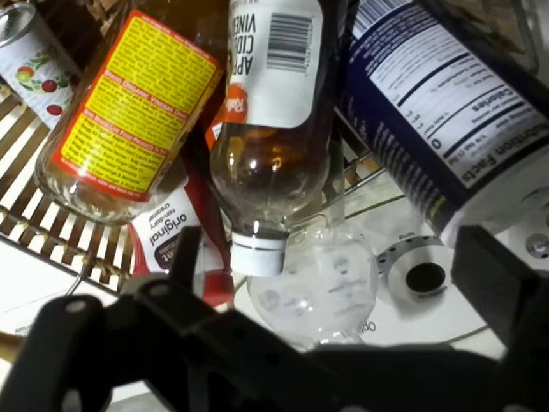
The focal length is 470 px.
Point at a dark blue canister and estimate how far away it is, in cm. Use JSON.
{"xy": [445, 80], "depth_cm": 22.0}
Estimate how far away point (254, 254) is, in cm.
24.7
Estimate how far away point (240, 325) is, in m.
0.094
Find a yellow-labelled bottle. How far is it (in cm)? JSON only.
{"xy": [136, 113], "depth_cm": 24.8}
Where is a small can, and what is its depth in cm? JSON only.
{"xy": [27, 66], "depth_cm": 27.1}
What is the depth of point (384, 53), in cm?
24.1
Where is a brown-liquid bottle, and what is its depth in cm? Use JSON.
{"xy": [273, 170], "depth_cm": 22.6}
